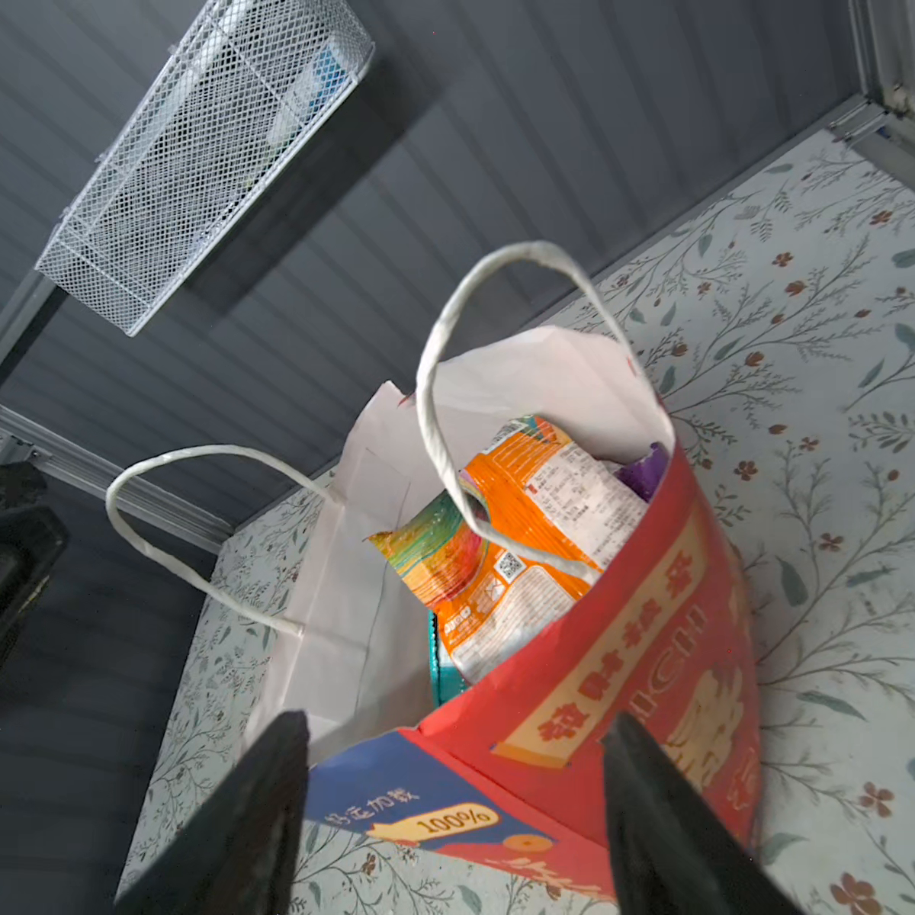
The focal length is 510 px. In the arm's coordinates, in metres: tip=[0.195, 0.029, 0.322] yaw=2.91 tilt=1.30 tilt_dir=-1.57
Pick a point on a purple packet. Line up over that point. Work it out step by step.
Purple packet: at (642, 474)
Where the gripper would land: (828, 892)
Offset right in the image ≈ 0.014 m (measured parallel to the ground, though from here the point appears left of the landing spot)
Offset up in the image ≈ 0.137 m
Image right, in the arm's axes = (cos(yaw), sin(yaw)) = (cos(2.91), sin(2.91)) = (-0.973, 0.230)
Image up, in the arm's axes = (-sin(yaw), cos(yaw)) = (-0.230, -0.973)
Move = offset right × image right + offset up × image up = 0.014 × (-0.973, 0.230) + 0.137 × (-0.230, -0.973) = (-0.045, -0.130) m
Goal = tip + move = (0.195, 0.029) + (-0.045, -0.130) = (0.150, -0.101) m
Length of the move = √((-0.045)² + (-0.130)²) = 0.138 m
Lined up before the move (within 0.02 m)? 0.138 ≥ 0.02, so no
